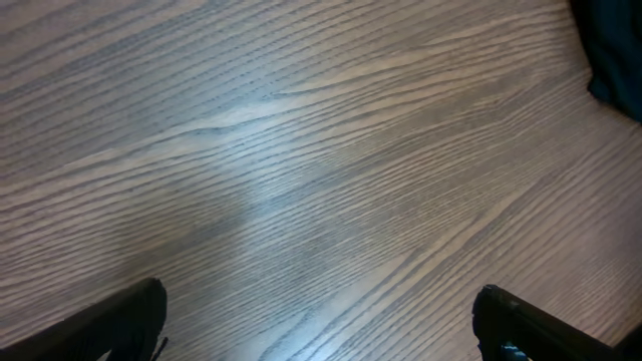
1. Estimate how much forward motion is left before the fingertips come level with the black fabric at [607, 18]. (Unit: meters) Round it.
0.30 m
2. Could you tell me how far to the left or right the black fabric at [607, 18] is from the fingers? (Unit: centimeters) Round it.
29 cm right
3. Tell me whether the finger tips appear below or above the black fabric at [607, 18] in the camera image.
below
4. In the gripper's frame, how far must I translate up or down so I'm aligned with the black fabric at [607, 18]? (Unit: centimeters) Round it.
8 cm up
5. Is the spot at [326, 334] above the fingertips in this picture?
no
